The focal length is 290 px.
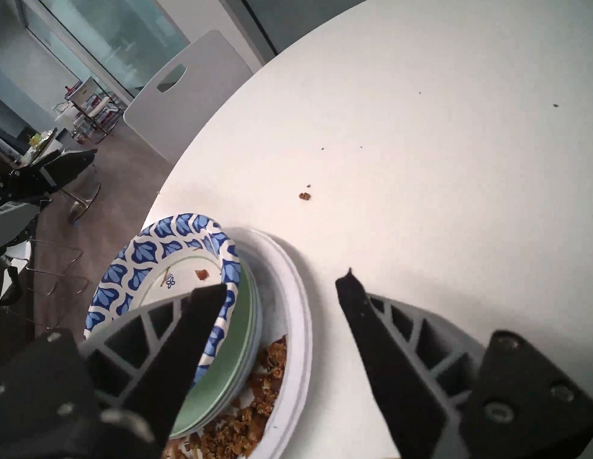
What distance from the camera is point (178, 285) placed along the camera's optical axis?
30.5cm

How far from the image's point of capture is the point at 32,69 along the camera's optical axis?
369.1cm

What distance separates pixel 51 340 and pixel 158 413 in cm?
3.3

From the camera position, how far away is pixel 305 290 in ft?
0.757

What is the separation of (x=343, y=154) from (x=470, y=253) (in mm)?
171

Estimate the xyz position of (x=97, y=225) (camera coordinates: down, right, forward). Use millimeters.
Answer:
(-30, -1930, 2614)

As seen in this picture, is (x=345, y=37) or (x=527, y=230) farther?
(x=345, y=37)

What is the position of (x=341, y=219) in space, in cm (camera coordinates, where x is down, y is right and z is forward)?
(-0.9, 4.3, 27.5)

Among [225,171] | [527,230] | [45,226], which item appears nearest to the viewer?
[527,230]

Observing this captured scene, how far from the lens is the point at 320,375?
0.209 meters

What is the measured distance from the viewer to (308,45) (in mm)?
532

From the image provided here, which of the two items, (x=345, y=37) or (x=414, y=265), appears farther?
(x=345, y=37)

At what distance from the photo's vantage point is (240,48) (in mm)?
1103

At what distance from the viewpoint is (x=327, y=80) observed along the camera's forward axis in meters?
0.426

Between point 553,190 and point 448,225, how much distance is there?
3.26 inches

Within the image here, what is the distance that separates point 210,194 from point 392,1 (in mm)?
480

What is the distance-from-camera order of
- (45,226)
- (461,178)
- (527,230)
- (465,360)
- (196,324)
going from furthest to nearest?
(45,226) → (461,178) → (527,230) → (196,324) → (465,360)

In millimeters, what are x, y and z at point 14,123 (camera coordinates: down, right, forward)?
(-1806, -4899, 3994)

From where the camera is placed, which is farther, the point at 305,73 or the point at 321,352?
the point at 305,73

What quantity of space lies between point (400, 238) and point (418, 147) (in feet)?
0.333

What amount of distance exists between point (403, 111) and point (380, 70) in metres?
0.105

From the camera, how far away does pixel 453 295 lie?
195 mm

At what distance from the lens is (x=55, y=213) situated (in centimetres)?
363.7
